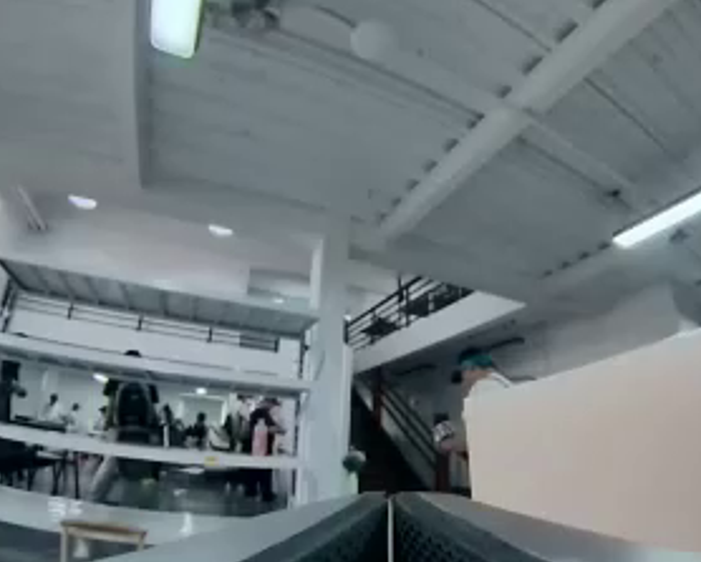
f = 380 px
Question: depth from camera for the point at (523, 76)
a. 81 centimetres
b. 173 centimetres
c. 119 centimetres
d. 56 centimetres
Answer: b

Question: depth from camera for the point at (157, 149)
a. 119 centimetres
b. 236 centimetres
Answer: b

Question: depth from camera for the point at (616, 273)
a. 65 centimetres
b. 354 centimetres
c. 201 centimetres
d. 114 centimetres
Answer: b

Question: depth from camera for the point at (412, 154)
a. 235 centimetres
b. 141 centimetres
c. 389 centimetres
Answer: a

